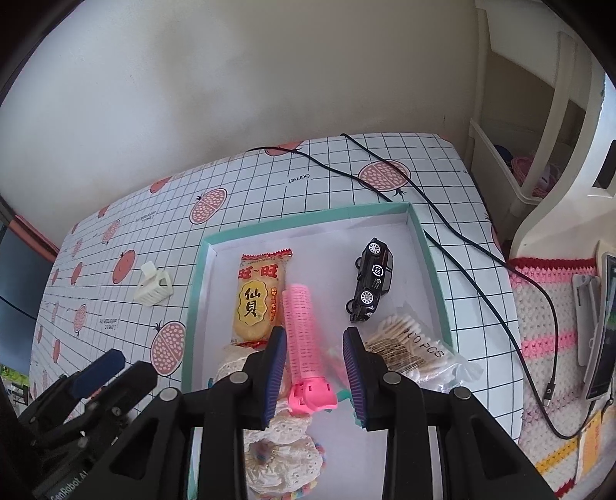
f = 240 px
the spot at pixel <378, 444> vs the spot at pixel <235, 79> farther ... The spot at pixel <235, 79>
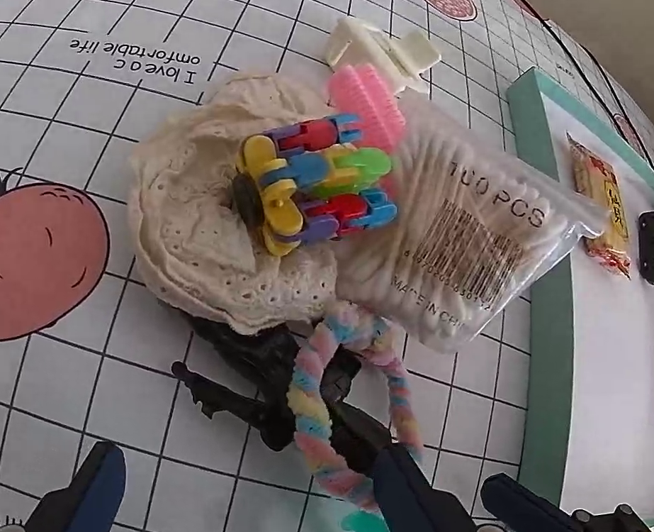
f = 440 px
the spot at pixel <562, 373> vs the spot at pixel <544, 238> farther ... The spot at pixel <562, 373>
